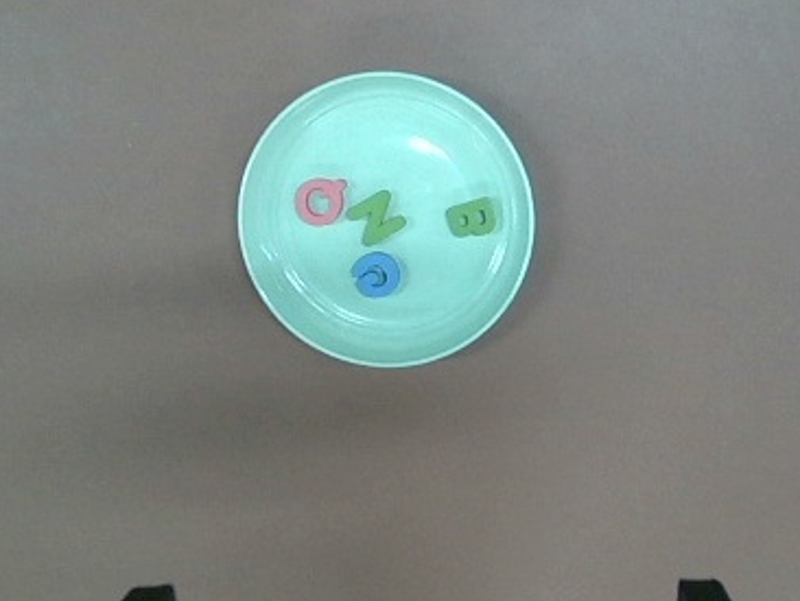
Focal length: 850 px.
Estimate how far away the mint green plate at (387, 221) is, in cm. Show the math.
Actual span ~ 19.8 cm
Opposite edges: (239, 219), (534, 219)
Span in pixels = 534 - 239 = 295 px
Distance from the camera = focal length * actual span / span in pixels = 850 * 19.8 / 295 = 57.1 cm
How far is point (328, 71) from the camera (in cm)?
57.2
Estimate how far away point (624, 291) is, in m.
0.59
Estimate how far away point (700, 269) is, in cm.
59.1
